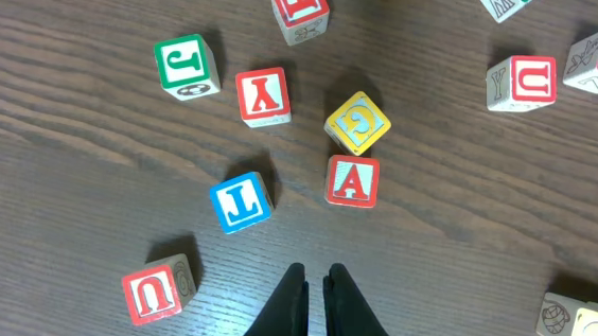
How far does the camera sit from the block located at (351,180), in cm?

21.1cm or so.

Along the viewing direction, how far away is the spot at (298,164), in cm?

It's roughly 24.2cm from the lens.

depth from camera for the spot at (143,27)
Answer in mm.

Looks like 246mm.

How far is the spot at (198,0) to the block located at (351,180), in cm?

Roughly 16.9cm.

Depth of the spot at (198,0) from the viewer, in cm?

The spot at (198,0) sits about 24.6cm away.

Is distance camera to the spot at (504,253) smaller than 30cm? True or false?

true

